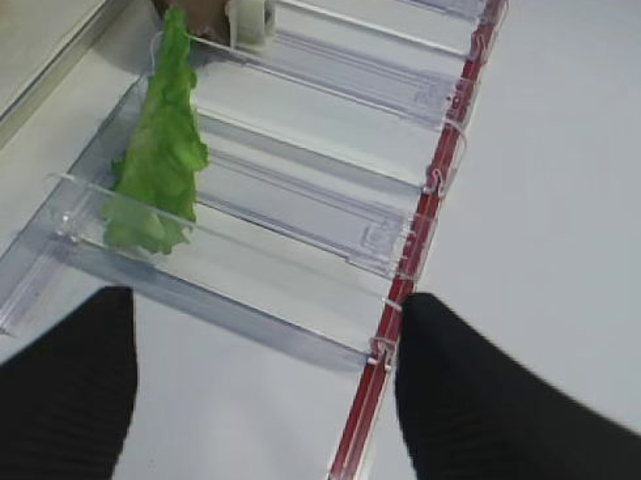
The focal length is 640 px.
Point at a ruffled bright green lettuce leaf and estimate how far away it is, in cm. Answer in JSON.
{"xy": [165, 154], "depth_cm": 27.3}
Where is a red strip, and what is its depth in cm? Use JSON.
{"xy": [348, 458], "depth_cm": 26.9}
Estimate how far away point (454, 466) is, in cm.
9.2
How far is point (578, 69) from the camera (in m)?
0.42
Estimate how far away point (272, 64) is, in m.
0.41
